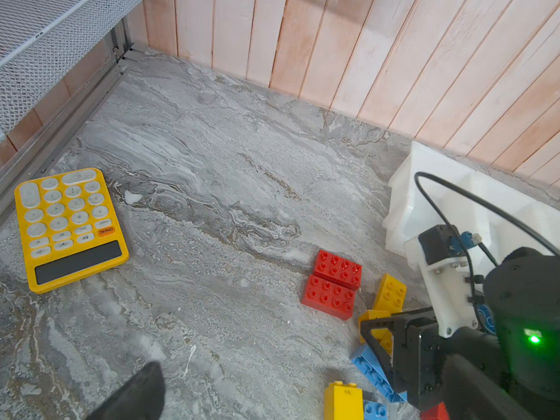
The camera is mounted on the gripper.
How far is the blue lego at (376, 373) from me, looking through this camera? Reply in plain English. It's about 32.1 centimeters away.
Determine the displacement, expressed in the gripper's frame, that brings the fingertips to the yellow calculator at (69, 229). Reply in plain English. It's 25.7 centimeters left, 6.8 centimeters down and 21.6 centimeters forward in the gripper's frame.
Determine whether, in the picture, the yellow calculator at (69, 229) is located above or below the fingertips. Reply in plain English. In the picture, the yellow calculator at (69, 229) is above the fingertips.
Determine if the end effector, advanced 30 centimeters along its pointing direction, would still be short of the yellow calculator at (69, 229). no
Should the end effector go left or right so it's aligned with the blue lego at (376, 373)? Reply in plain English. Right, that's it.
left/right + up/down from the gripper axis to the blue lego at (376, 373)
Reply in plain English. To line the gripper up with the blue lego at (376, 373) in its own frame, it should move 8.4 centimeters right and 20.7 centimeters down.
